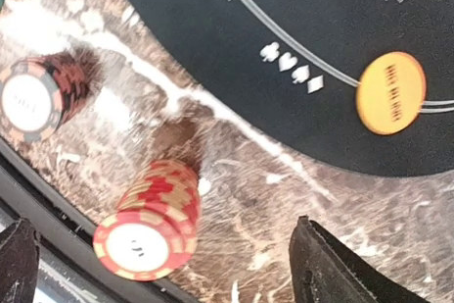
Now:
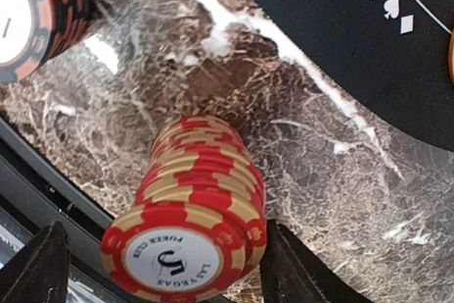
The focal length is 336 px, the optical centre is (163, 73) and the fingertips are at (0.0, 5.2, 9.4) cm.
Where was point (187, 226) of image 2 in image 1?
[142, 223]
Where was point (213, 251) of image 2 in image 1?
[160, 240]
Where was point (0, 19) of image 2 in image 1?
[29, 102]
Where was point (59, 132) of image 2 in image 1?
[68, 174]
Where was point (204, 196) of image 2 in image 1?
[152, 205]
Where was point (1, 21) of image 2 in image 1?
[30, 103]
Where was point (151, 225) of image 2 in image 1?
[120, 222]
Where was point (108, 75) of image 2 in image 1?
[100, 134]
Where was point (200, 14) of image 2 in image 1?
[158, 92]
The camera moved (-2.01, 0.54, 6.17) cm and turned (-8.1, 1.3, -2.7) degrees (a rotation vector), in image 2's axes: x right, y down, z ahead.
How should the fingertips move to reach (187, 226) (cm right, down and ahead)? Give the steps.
Same point in image 1: (142, 223)
Lens distortion: too large to triangulate
Depth ~ 7.7 cm
Right of the camera ~ 0.6 cm
Down from the camera ~ 3.8 cm
Offset = (right, down, depth) - fingertips = (0.6, 3.8, 7.7) - (0.0, 5.2, 9.4) = (0.6, -1.4, -1.7) cm
Between the fingers? no
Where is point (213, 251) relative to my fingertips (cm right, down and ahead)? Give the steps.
Same point in image 1: (160, 240)
Lens distortion: large, but it mostly cancels out here
Without the rotation = (160, 240) rotated by (8.1, -1.3, 2.7) degrees = (146, 184)
Shift in x = 146 - 213 = -67 px
Pixels from centre = 146 - 163 = -17 px
Depth = (focal length * move right - pixels from centre * move ahead) / shift = (336 * (-2.01) - (-17) * 6.17) / (-67) = (-675.36 - (-104.89)) / (-67) = -570.47 / (-67) = 8.5 cm
Right of the camera ~ 1.4 cm
Down from the camera ~ 5.0 cm
Offset = (right, down, depth) - fingertips = (1.4, 5.0, 8.5) - (0.0, 5.2, 9.4) = (1.4, -0.2, -0.9) cm
Between the fingers? yes
